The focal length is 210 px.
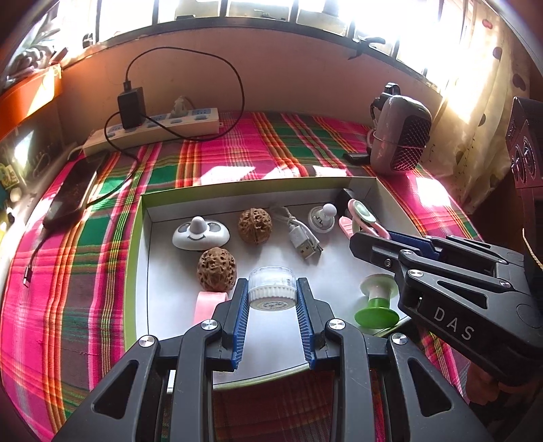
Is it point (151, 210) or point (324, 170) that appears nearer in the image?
point (151, 210)

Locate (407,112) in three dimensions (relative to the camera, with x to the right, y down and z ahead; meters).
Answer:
(0.185, -0.162, 0.207)

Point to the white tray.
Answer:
(146, 272)

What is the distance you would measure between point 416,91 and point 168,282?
2.328 ft

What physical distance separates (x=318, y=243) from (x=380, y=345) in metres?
0.123

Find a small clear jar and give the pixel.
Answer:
[270, 289]

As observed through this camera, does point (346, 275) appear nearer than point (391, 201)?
Yes

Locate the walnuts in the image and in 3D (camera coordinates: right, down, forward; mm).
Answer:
(217, 269), at (-34, 24, 126)

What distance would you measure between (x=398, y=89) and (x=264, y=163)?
0.869ft

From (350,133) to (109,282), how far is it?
0.480m

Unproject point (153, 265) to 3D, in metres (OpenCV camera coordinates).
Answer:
(-0.095, 0.027, 0.148)

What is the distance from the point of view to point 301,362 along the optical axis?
0.389 feet

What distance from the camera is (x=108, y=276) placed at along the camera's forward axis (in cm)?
13.5

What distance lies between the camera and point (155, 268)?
0.146 meters

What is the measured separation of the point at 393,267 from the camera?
10.4cm

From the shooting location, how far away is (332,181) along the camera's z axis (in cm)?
19.9

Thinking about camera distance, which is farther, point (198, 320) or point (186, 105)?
point (186, 105)

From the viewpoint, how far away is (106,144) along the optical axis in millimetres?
242

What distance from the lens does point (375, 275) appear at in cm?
13.7

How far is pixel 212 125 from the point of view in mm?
294
